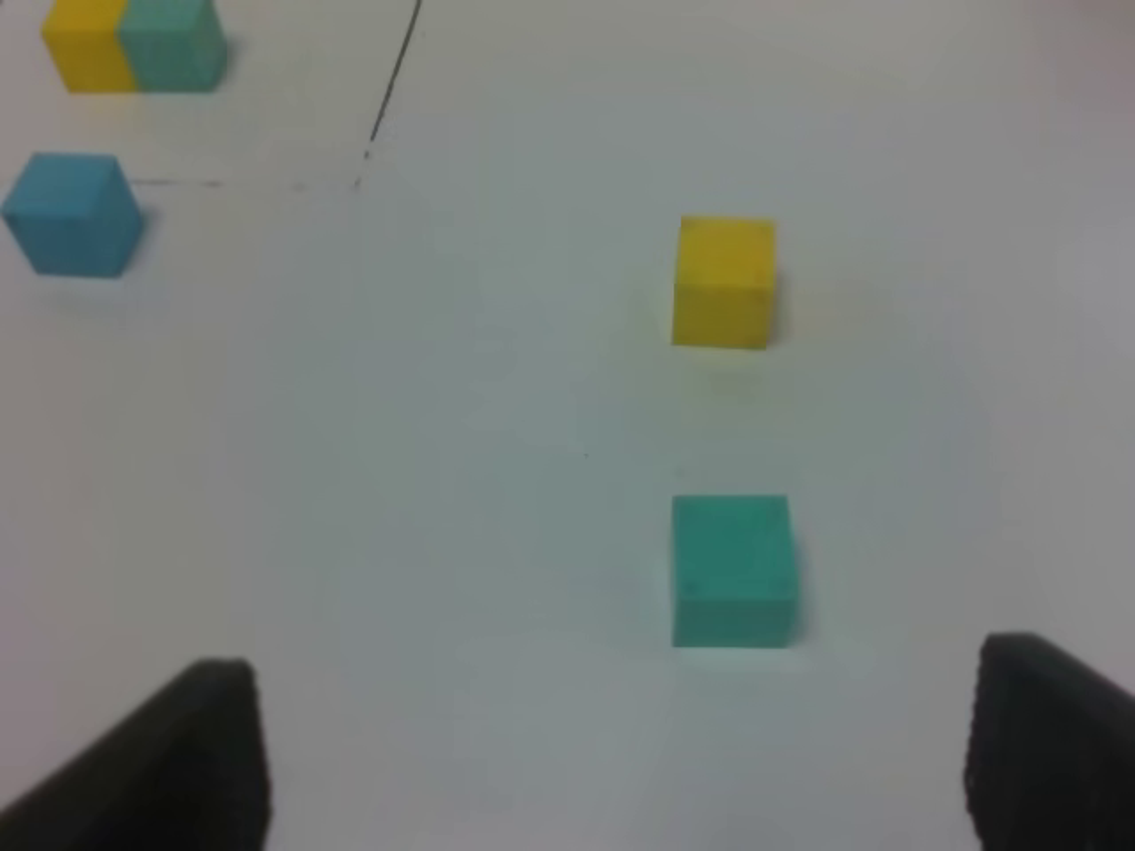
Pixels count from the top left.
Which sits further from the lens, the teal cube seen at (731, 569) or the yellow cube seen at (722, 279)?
The yellow cube
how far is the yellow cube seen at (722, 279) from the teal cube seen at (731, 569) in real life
~0.135m
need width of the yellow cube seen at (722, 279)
~0.040m
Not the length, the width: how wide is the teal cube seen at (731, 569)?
~0.043m
